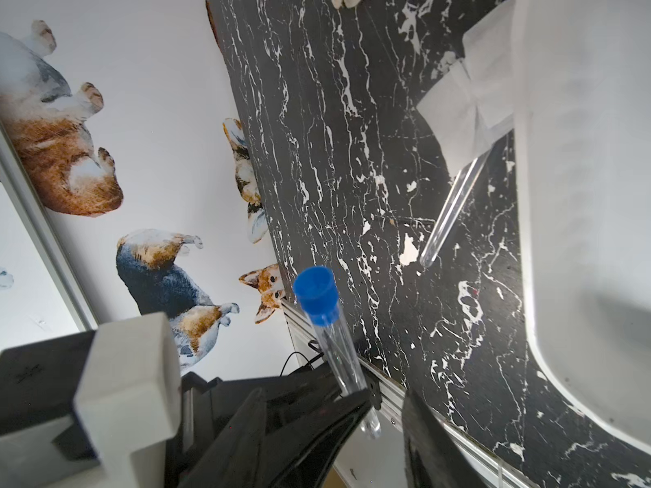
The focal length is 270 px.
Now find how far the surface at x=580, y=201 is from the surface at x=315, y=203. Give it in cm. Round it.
35 centimetres
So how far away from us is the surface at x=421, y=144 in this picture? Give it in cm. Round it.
26 centimetres
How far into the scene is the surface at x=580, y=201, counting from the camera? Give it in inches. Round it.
7 inches
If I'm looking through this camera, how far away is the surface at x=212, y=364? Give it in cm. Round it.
72 centimetres
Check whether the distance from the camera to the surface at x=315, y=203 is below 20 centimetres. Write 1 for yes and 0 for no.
0
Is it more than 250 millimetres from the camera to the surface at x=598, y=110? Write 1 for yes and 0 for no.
0
